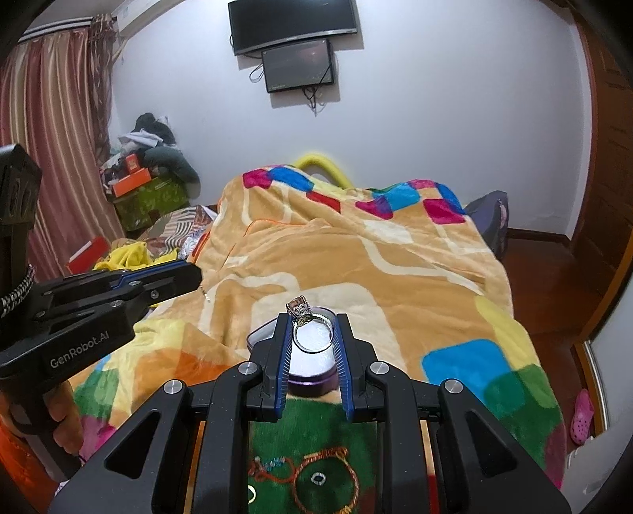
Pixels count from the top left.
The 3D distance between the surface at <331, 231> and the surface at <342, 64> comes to 121.8cm.
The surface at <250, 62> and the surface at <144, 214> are 120.6cm apart.
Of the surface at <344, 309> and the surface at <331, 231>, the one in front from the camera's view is the surface at <344, 309>.
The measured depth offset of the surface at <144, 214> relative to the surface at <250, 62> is 27.9cm.
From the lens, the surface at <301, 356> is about 22.0cm away.
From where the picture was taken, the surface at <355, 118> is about 120.7cm away.
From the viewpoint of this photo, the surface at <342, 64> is 101.9cm away.
